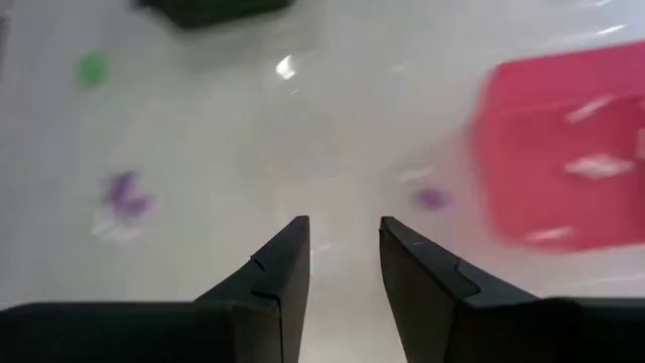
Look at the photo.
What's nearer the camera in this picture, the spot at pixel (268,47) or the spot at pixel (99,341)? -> the spot at pixel (99,341)
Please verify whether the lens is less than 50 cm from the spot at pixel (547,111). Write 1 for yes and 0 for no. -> 1
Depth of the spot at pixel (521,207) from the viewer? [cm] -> ~25.2 cm
